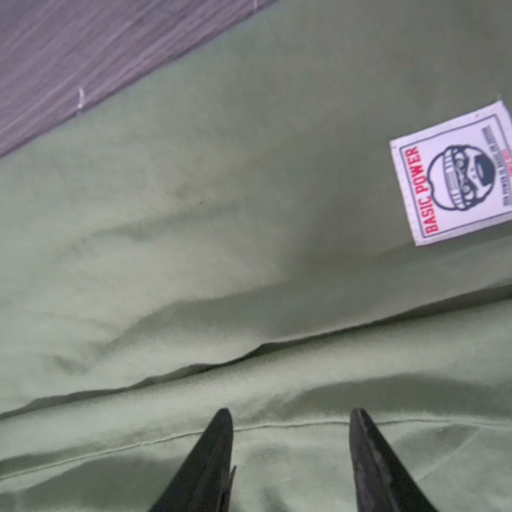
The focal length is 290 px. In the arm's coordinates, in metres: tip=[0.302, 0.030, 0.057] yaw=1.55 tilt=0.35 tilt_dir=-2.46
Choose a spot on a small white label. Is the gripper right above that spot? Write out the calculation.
Small white label: pixel (463, 173)
Spot straight below the gripper: (317, 346)
Error right in the picture ≈ 0.057 m
Error up in the picture ≈ 0.076 m
Picture right, in the arm's axes = (cos(yaw), sin(yaw)) = (cos(1.55), sin(1.55)) = (0.021, 1.000)
Picture up, in the arm's axes = (-sin(yaw), cos(yaw)) = (-1.000, 0.021)
Move = error right * picture right + error up * picture up = 0.057 * (0.021, 1.000) + 0.076 * (-1.000, 0.021) = (-0.075, 0.059) m
Goal = tip + move = (0.302, 0.030) + (-0.075, 0.059) = (0.227, 0.089) m
Length of the move = sqrt((-0.075)^2 + 0.059^2) = 0.095 m
Lined up (within 0.02 m)? 0.095 >= 0.02, so no
